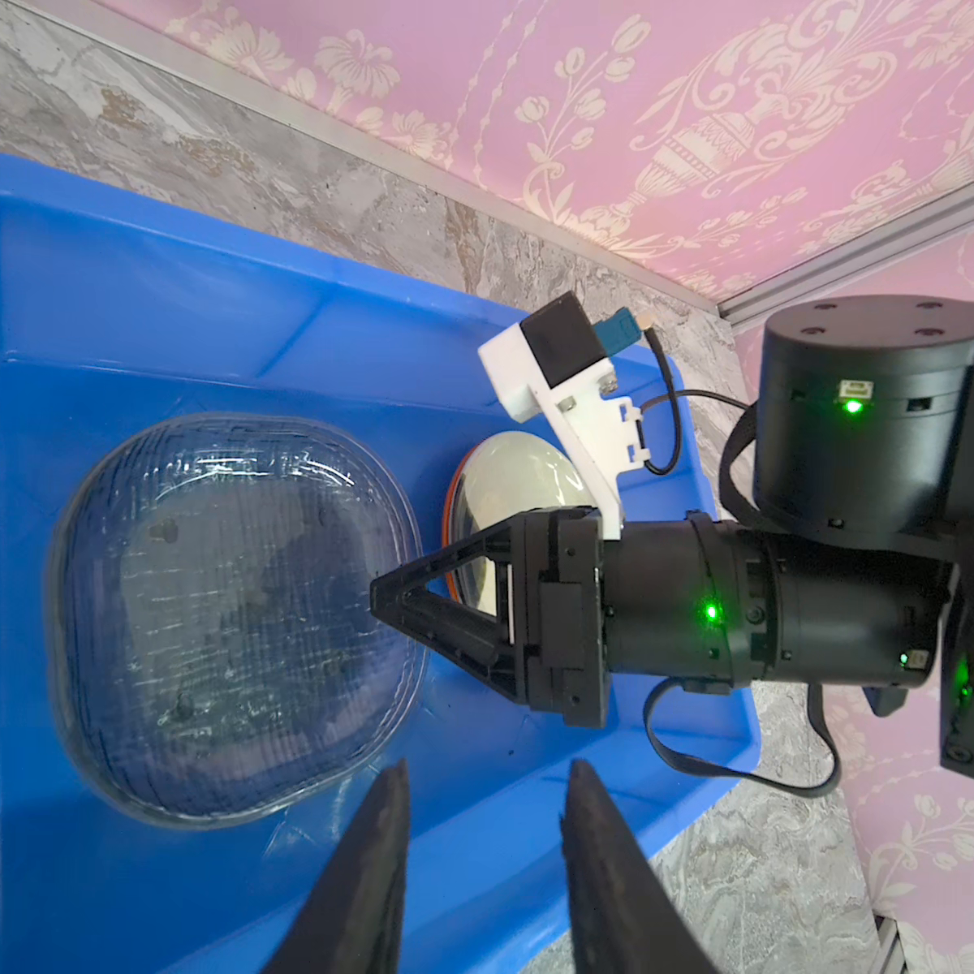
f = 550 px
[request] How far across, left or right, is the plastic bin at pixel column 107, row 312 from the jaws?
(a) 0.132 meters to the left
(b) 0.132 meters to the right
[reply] (a)
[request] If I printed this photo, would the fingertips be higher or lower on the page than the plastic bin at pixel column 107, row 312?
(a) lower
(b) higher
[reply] (a)
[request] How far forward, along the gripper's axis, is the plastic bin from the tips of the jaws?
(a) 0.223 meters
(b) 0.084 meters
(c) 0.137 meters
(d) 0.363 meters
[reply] (c)
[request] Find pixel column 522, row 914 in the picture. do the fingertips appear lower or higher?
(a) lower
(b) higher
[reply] (b)
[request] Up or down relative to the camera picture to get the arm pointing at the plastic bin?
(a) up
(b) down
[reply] (a)
